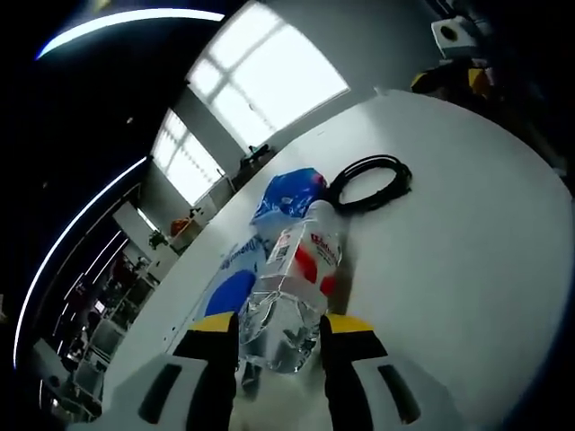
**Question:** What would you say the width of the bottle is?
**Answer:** 5.4 centimeters.

